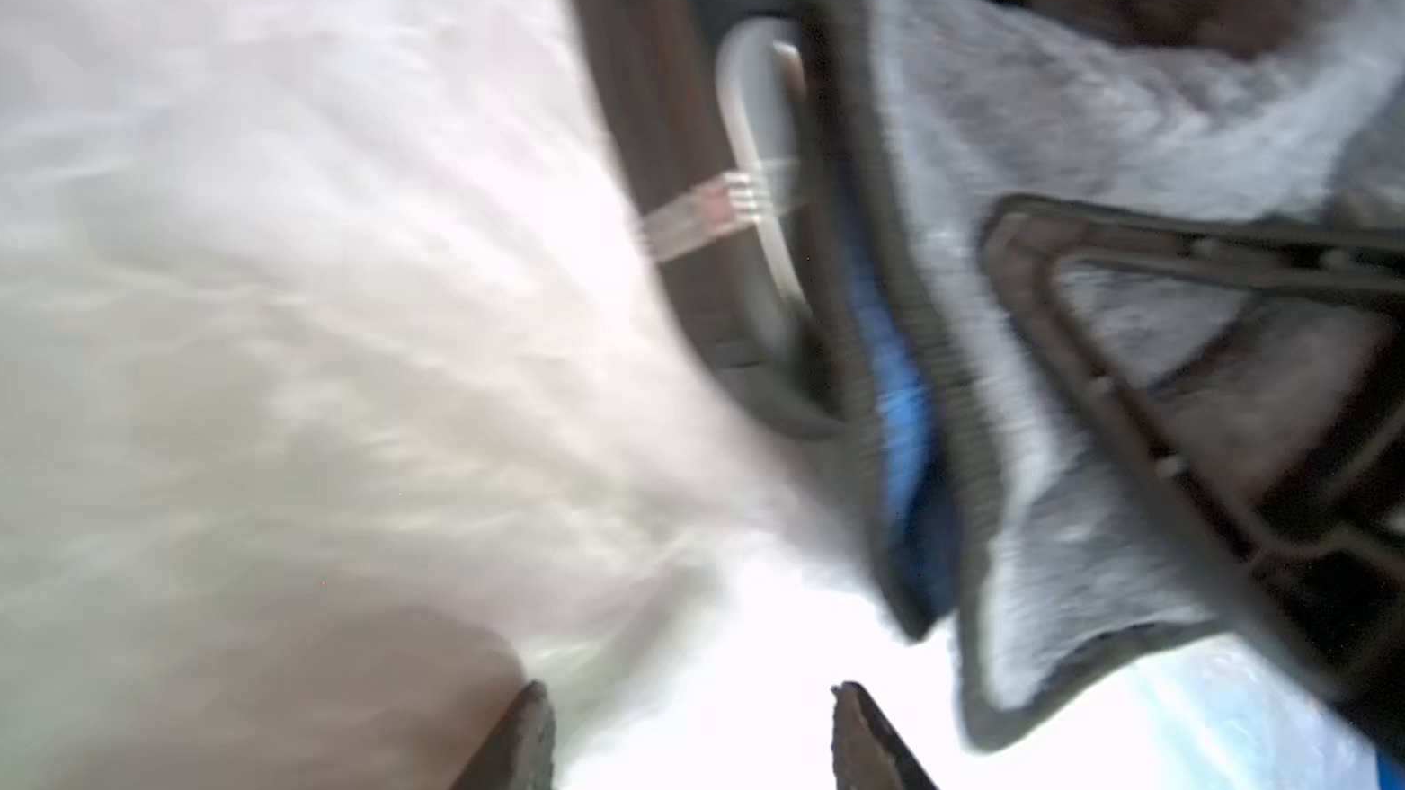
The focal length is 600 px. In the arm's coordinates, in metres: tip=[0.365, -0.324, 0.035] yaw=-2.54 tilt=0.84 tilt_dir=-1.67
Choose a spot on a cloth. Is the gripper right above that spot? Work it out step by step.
Cloth: at (1113, 151)
Going straight down, the gripper lands at: (640, 681)
Offset right in the picture ~ 0.045 m
Offset up in the picture ~ 0.082 m
Picture right, in the arm's axes = (cos(yaw), sin(yaw)) = (cos(-2.54), sin(-2.54)) = (-0.824, -0.566)
Picture up, in the arm's axes = (-sin(yaw), cos(yaw)) = (0.566, -0.824)
Move = offset right * picture right + offset up * picture up = 0.045 * (-0.824, -0.566) + 0.082 * (0.566, -0.824) = (0.009, -0.093) m
Target = tip + move = (0.365, -0.324) + (0.009, -0.093) = (0.374, -0.417) m
Length of the move = sqrt(0.009**2 + (-0.093)**2) = 0.093 m
Lined up (within 0.02 m)? 0.093 >= 0.02, so no
